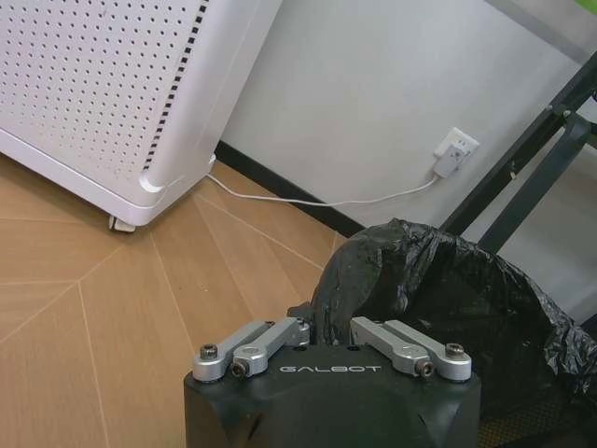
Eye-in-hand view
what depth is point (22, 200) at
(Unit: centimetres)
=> That's 63.3 centimetres.
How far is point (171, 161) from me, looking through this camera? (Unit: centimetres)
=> Roughly 60.5 centimetres.
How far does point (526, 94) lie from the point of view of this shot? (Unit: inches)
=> Somewhere near 35.4 inches.
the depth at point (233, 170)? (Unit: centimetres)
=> About 111.3 centimetres.
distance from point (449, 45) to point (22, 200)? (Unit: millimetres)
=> It comes to 967 millimetres.
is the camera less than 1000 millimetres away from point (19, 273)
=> Yep.
